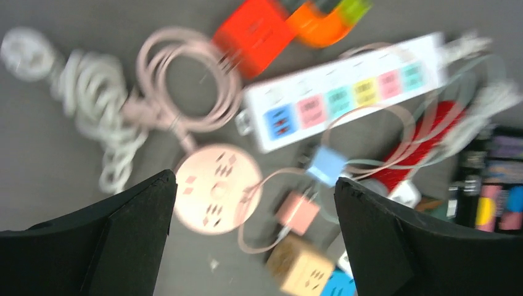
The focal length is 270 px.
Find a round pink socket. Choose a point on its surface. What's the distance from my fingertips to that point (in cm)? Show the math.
Where the fingertips would meet: pixel (255, 181), depth ≈ 14.9 cm
Round pink socket: pixel (216, 188), depth ≈ 29.6 cm
Forward = object depth - fingertip depth = 29.6 - 14.9 = 14.7 cm
Right of the fingertips ≈ -4.6 cm
Down from the fingertips ≈ 2.6 cm
Total distance = √(forward² + right² + down²) = √(14.7² + (-4.6)² + 2.6²) = 15.6 cm
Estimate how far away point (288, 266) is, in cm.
31.6
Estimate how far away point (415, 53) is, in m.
0.366
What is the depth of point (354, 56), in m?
0.338
